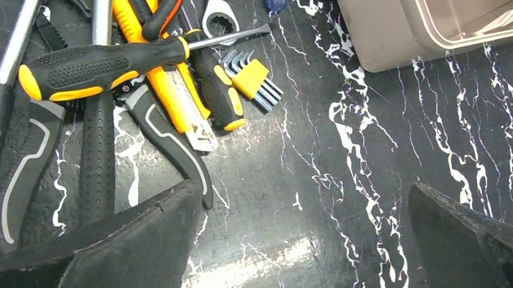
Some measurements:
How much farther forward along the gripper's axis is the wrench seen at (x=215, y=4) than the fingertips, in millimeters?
201 millimeters
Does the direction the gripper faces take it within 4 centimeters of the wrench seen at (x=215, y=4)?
no
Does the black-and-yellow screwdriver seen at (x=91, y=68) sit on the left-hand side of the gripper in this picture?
yes
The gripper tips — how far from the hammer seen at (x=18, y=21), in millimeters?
224 millimeters
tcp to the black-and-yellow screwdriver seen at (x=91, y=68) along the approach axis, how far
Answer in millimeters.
85 millimeters
